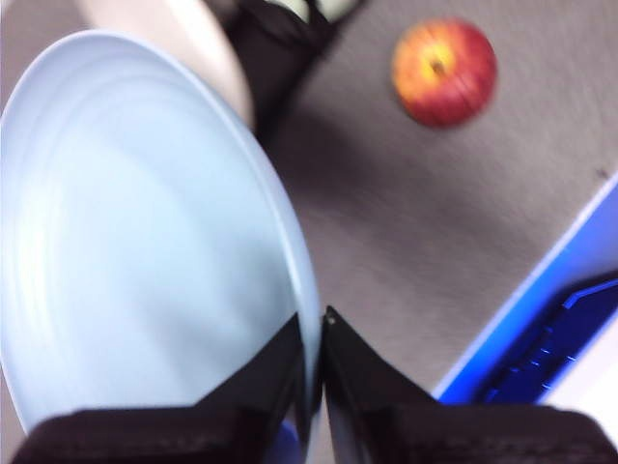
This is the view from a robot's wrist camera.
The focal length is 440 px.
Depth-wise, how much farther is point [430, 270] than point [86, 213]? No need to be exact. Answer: About 131 mm
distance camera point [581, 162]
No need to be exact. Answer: About 313 mm
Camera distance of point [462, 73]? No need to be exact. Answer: About 301 mm
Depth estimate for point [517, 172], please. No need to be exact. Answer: About 329 mm
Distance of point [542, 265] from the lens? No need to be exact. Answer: About 311 mm
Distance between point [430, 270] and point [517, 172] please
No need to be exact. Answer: About 97 mm
